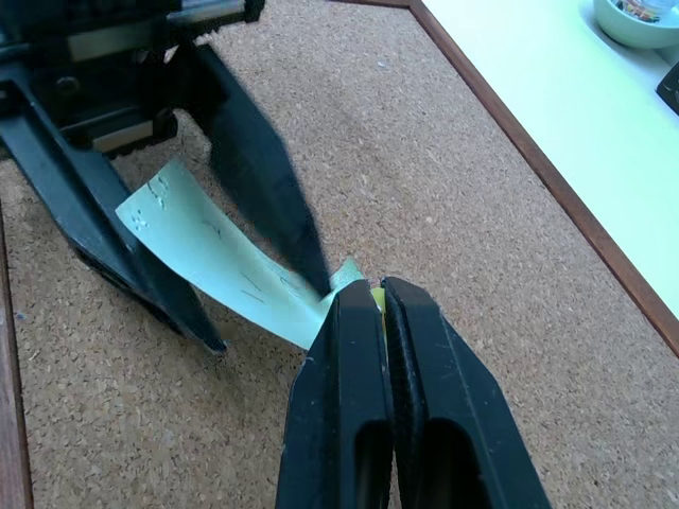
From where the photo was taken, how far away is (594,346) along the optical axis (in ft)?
0.621

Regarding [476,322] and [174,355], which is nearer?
[174,355]

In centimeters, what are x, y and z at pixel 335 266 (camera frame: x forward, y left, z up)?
(16.6, -0.1, -0.5)

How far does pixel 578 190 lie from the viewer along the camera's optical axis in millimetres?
274

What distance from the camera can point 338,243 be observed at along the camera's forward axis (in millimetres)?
173

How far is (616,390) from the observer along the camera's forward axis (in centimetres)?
18.0

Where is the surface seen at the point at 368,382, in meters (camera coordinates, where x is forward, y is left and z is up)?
(0.062, -0.005, -0.019)

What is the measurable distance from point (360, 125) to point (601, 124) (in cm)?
24.3

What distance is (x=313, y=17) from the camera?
0.261 m

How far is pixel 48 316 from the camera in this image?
4.85 inches

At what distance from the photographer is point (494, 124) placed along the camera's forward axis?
0.264 metres

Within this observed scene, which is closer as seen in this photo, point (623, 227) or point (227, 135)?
point (227, 135)

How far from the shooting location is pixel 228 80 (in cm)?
12.8

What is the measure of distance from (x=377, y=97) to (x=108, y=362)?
191 mm

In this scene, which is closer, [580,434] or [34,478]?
[34,478]

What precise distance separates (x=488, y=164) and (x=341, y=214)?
0.108 meters

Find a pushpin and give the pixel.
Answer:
[377,297]

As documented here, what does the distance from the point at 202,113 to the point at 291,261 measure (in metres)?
0.056
